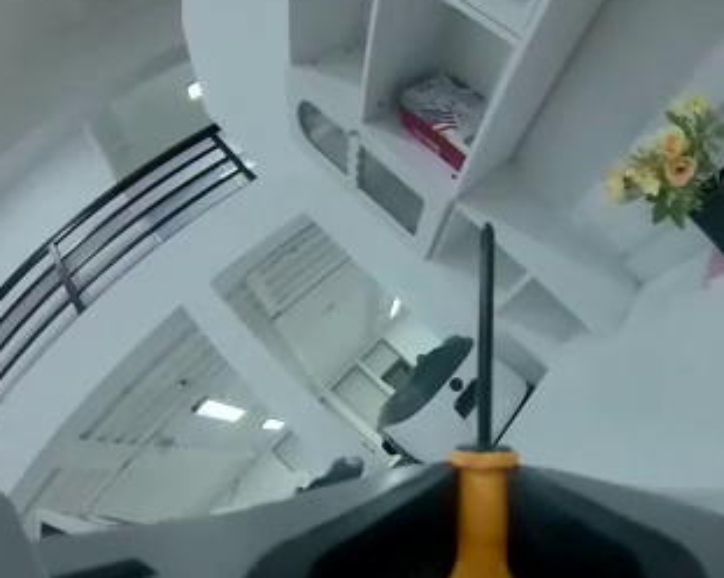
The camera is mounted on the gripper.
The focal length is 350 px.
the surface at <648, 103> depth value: 49.4 centimeters
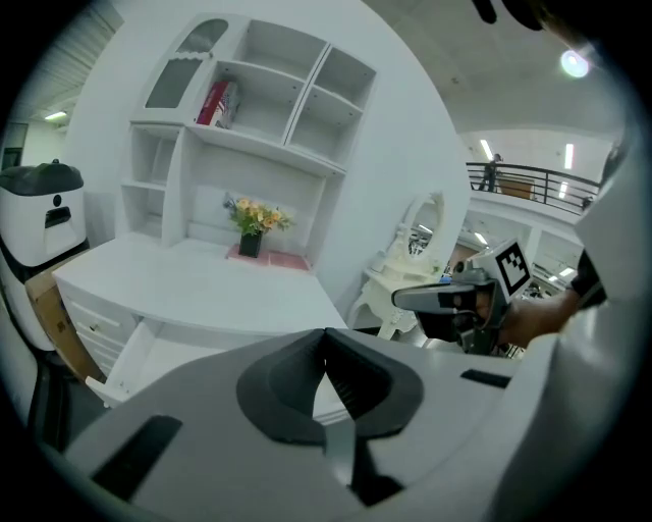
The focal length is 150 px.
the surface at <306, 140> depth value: 73.6 centimeters
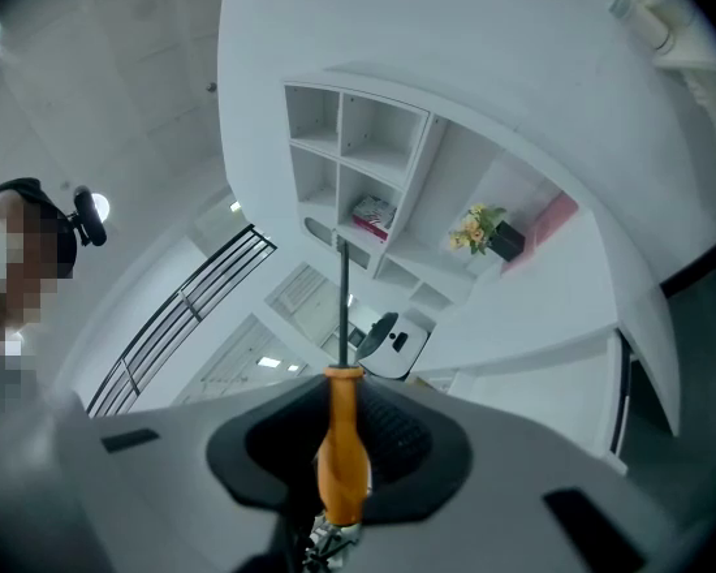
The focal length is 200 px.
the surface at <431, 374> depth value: 91.1 centimeters
